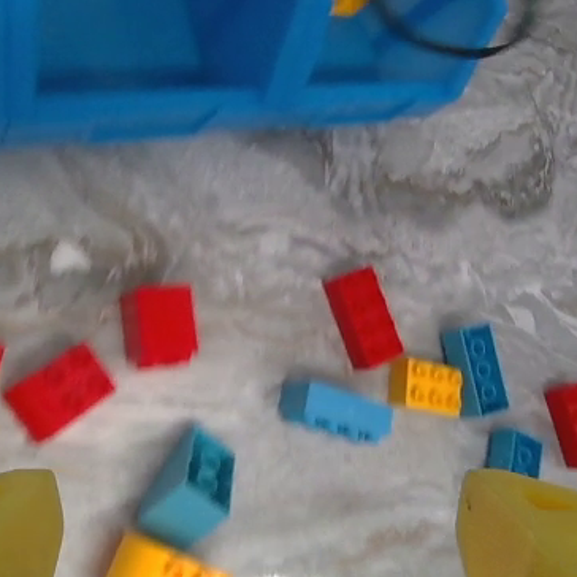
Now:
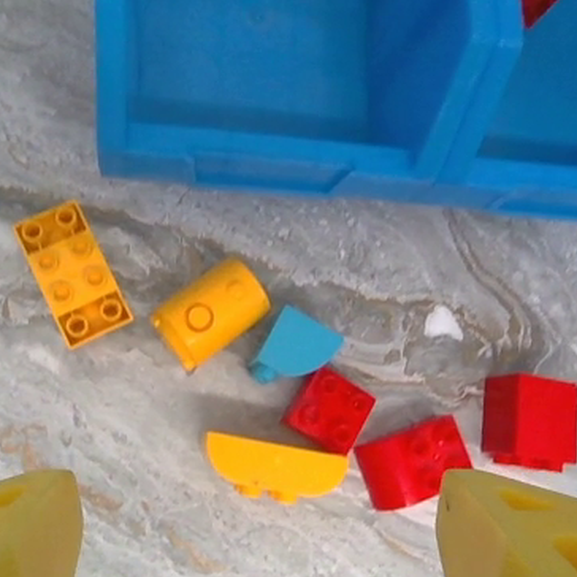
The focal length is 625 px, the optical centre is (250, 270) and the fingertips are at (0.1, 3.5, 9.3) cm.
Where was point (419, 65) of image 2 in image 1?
out of view
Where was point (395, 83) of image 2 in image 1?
out of view
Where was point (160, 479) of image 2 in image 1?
out of view
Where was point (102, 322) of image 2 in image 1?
out of view
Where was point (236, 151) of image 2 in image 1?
out of view
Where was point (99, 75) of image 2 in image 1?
out of view
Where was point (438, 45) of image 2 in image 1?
out of view
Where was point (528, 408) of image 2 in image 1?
[149, 317]
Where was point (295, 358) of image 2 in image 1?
out of view
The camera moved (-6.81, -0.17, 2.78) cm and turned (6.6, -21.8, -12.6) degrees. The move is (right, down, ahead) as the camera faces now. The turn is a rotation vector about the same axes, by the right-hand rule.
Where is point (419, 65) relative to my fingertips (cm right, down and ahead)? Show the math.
Match in image 1: out of view, so can't triangulate
Estimated depth ≈ 28.0 cm
Right of the camera = (x - centre x) * depth / focal length = (419 - 250) * 28.0 / 625 = 7.6 cm
Down from the camera = (y - centre y) * depth / focal length = (65 - 270) * 28.0 / 625 = -9.2 cm
Offset = (right, down, depth) - fingertips = (7.6, -9.2, 28.0) - (0.1, 3.5, 9.3) = (7.5, -12.7, 18.7) cm
Would the fingertips close on that exact spot? no
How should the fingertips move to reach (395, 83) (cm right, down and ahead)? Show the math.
Match in image 1: out of view, so can't triangulate
Estimated depth ≈ 30.7 cm
Right of the camera = (x - centre x) * depth / focal length = (395 - 250) * 30.7 / 625 = 7.1 cm
Down from the camera = (y - centre y) * depth / focal length = (83 - 270) * 30.7 / 625 = -9.2 cm
Offset = (right, down, depth) - fingertips = (7.1, -9.2, 30.7) - (0.1, 3.5, 9.3) = (7.0, -12.7, 21.4) cm
Would the fingertips close on that exact spot? no
